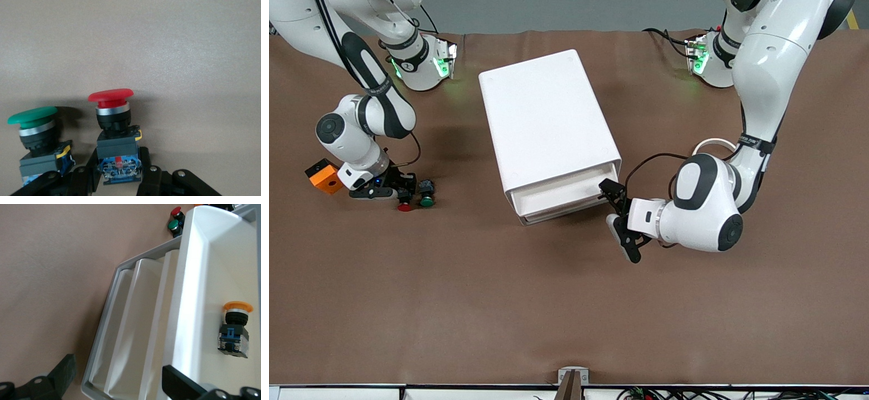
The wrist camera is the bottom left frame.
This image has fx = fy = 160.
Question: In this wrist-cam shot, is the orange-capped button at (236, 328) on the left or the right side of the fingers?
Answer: right

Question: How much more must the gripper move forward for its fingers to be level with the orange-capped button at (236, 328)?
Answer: 5.1 cm

